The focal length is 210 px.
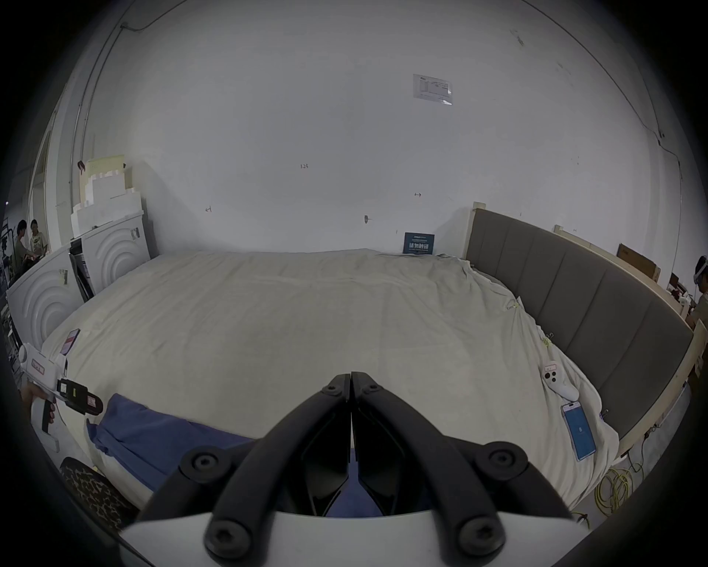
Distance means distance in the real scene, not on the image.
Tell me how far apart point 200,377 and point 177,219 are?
1308mm

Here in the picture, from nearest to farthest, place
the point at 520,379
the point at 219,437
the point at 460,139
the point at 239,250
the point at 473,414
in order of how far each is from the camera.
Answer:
the point at 219,437, the point at 473,414, the point at 520,379, the point at 460,139, the point at 239,250

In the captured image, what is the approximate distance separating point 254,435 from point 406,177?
117.5 cm

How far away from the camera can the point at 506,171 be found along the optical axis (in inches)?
36.46

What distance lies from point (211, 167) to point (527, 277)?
1645 mm

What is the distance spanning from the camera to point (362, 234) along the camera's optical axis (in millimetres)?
1131

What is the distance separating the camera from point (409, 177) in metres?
0.990

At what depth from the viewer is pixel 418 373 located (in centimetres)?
40.6

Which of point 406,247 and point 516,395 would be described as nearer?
point 516,395

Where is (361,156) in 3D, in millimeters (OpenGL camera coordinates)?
(35, 654, -946)

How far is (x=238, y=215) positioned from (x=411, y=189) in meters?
0.992

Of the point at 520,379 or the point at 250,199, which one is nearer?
the point at 520,379

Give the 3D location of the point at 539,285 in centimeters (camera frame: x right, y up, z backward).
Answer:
(59.9, -0.6, -50.3)

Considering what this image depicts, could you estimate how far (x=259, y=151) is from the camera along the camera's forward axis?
0.918m

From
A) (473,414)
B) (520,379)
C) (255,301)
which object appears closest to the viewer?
(473,414)

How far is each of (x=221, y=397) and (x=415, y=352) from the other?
42.9cm

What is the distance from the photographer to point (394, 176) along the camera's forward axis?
0.991 m

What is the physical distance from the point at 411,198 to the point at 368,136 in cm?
39.7

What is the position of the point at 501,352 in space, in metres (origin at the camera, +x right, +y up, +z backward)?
(0.372, -0.172, -0.426)

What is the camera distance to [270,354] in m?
0.439

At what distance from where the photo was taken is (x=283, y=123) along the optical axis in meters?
0.855

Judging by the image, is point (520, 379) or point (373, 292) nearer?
point (520, 379)

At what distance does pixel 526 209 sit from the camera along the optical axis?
1.017 metres
